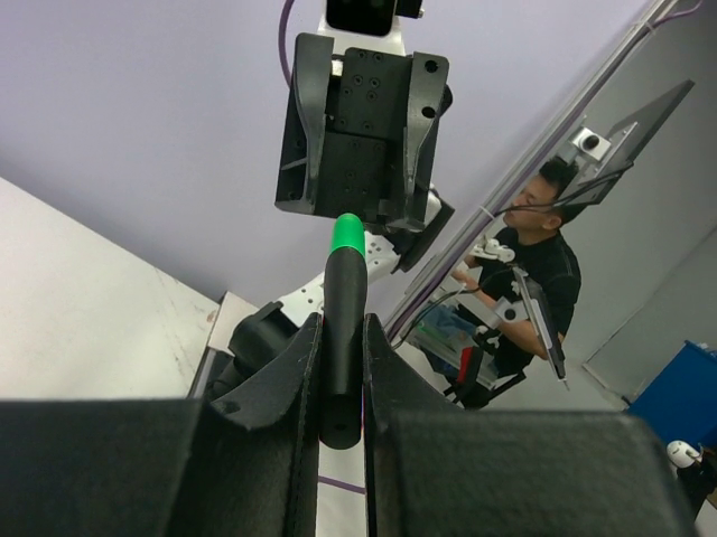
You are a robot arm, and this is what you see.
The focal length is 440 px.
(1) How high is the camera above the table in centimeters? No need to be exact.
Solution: around 38 cm
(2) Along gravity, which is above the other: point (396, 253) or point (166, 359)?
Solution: point (396, 253)
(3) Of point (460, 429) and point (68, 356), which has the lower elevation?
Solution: point (68, 356)
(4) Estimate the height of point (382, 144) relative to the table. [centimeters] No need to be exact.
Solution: around 38 cm
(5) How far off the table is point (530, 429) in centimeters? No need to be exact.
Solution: around 37 cm
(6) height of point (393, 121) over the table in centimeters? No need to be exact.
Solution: around 40 cm
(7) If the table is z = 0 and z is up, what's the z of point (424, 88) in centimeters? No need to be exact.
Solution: around 42 cm
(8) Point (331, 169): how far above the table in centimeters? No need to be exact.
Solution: around 35 cm
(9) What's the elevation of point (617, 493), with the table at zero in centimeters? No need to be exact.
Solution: around 37 cm
